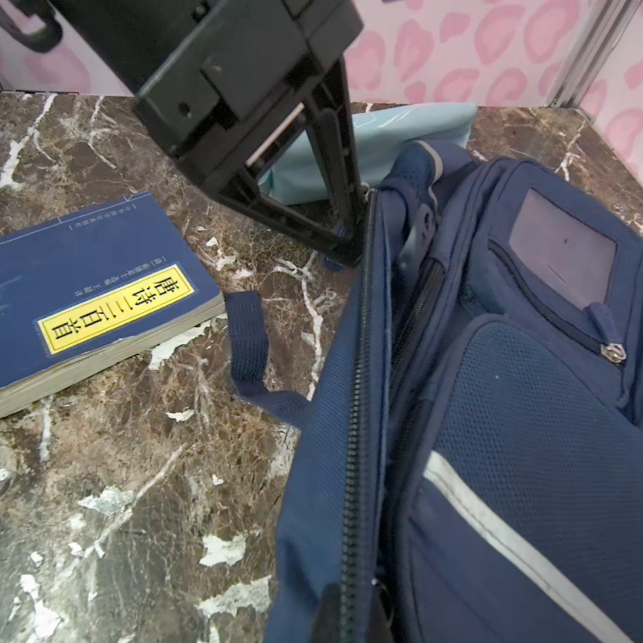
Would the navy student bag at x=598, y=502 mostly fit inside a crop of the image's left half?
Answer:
no
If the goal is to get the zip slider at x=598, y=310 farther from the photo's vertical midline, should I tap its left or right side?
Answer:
left
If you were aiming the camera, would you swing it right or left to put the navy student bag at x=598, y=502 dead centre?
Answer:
right
